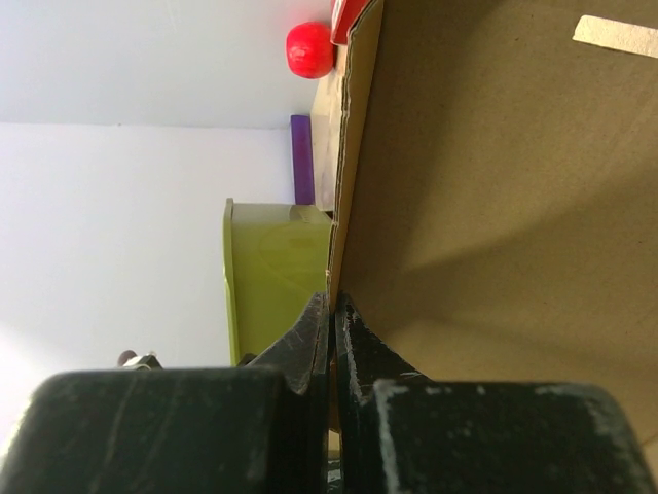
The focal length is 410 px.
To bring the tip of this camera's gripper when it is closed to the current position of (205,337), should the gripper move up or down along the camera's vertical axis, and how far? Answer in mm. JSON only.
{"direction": "down", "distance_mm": 144}

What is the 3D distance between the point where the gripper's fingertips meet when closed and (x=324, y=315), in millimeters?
31

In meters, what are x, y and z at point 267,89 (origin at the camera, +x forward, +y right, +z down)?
(0.755, -0.130, -0.308)

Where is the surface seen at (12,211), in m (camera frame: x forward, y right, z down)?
(0.744, -0.604, -0.078)

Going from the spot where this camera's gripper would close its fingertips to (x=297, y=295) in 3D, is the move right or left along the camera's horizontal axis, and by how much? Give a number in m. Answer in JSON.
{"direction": "left", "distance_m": 0.046}

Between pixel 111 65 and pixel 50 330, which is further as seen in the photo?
pixel 50 330

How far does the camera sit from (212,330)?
785mm

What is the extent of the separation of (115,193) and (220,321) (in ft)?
1.068

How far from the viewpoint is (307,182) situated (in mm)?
823

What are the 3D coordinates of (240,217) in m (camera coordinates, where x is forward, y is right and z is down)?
(0.527, -0.127, -0.046)

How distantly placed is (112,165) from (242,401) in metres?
0.904

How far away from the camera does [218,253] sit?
2.672 ft

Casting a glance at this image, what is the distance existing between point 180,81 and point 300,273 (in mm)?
461

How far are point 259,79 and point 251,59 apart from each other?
5.8cm

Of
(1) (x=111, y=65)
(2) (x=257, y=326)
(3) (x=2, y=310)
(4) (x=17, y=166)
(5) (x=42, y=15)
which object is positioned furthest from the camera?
(4) (x=17, y=166)

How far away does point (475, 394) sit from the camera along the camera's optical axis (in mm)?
33

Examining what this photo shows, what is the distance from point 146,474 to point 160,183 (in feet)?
2.857

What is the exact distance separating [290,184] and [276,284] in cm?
44.1

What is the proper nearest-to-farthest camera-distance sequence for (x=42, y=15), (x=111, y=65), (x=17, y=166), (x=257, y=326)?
(x=257, y=326)
(x=42, y=15)
(x=111, y=65)
(x=17, y=166)

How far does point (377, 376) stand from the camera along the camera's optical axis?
76mm

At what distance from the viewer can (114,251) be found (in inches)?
30.35

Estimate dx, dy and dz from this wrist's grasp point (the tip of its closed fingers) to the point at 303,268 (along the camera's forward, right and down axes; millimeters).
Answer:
(339, -39, 0)

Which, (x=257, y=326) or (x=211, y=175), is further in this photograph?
(x=211, y=175)

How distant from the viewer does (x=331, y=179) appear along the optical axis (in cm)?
66.1

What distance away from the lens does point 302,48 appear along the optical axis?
566 millimetres

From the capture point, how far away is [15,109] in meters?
0.726

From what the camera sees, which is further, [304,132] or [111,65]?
[304,132]
